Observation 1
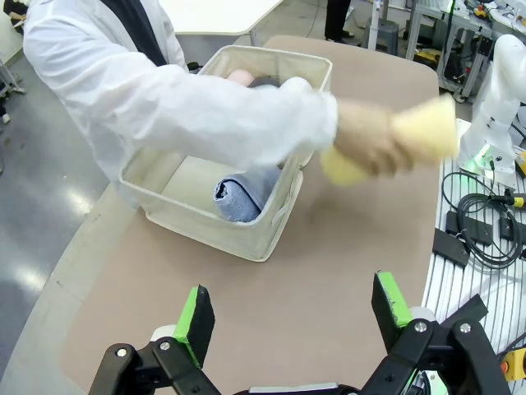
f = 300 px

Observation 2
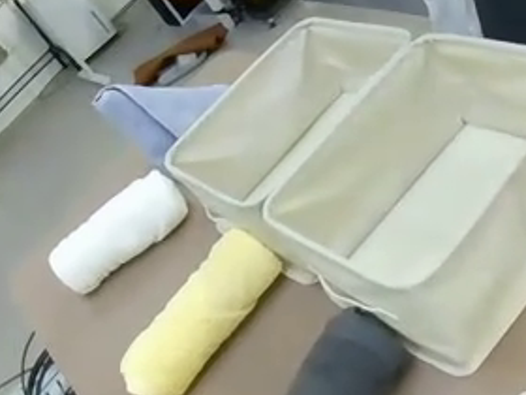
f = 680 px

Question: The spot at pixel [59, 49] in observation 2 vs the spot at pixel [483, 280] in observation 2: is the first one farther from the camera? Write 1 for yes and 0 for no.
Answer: 1

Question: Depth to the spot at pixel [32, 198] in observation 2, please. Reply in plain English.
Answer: 3.36 m or so.

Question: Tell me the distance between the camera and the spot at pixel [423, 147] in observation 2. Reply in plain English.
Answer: Estimated at 0.77 m.

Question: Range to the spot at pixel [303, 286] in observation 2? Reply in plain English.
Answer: About 0.77 m from the camera.

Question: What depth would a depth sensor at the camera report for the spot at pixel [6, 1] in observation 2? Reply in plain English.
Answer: Depth: 4.02 m.

